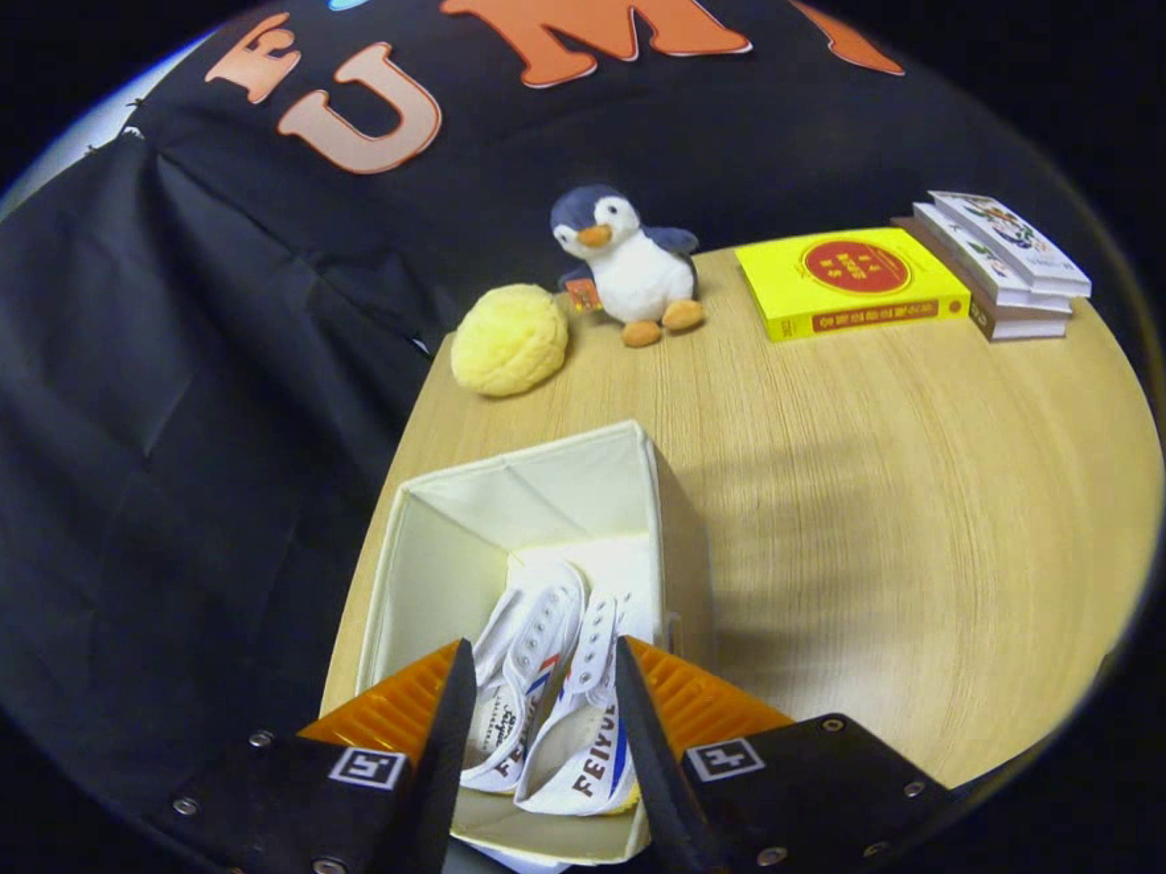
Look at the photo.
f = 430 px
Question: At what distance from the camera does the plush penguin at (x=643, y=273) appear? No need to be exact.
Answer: 44 centimeters

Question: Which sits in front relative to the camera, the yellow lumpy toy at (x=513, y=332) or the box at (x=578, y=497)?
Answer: the box

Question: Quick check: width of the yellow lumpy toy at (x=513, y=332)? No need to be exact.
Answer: 14 centimeters

